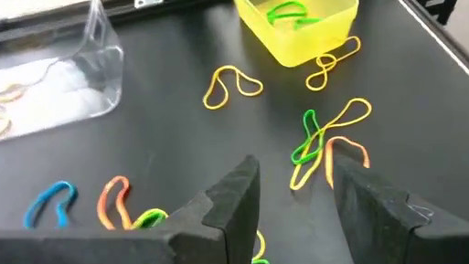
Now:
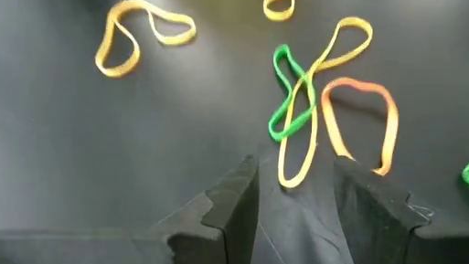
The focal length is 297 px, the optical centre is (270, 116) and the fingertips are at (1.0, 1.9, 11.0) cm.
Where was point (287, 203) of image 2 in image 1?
[295, 205]
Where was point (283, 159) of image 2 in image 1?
[296, 175]
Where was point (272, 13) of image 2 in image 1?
[311, 85]
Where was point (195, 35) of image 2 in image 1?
[262, 91]
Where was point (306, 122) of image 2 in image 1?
[314, 157]
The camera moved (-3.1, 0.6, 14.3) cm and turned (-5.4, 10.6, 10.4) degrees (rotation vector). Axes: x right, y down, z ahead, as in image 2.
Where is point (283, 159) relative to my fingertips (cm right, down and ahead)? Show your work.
In image 1: (296, 175)
Lens distortion: small
With the camera's turn undone = (296, 175) rotated by (5.4, -10.6, -10.4) degrees = (249, 146)
Parallax in x = 249 - 283 = -34 px
Pixels from centre = 249 - 270 = -21 px
Depth = (focal length × move right - pixels from centre × move ahead) / parallax = (297 × (-3.1) - (-21) × 14.3) / (-34) = (-920.7 - (-300.3)) / (-34) = -620.4 / (-34) = 18.2 cm
Right of the camera = (x - centre x) × depth / focal length = (283 - 270) × 18.2 / 297 = 0.8 cm
Down from the camera = (y - centre y) × depth / focal length = (159 - 116) × 18.2 / 297 = 2.6 cm
Offset = (right, down, depth) - fingertips = (0.8, 2.6, 18.2) - (1.0, 1.9, 11.0) = (-0.2, 0.7, 7.2) cm
Between the fingers? no
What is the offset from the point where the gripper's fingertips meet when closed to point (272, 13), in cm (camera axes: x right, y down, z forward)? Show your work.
In image 1: (311, 85)
Lens distortion: small
With the camera's turn undone = (311, 85) rotated by (5.4, -10.6, -10.4) degrees = (247, 55)
Parallax in y = 55 - 13 = 42 px
Pixels from centre = 55 - 116 = -61 px
Depth = (focal length × move down - pixels from centre × move ahead) / parallax = (297 × 0.6 - (-61) × 14.3) / 42 = (178.2 - (-872.3)) / 42 = 1050.5 / 42 = 25.0 cm
Right of the camera = (x - centre x) × depth / focal length = (272 - 270) × 25.0 / 297 = 0.2 cm
Down from the camera = (y - centre y) × depth / focal length = (13 - 116) × 25.0 / 297 = -8.7 cm
Offset = (right, down, depth) - fingertips = (0.2, -8.7, 25.0) - (1.0, 1.9, 11.0) = (-0.8, -10.6, 14.0) cm
Between the fingers? no
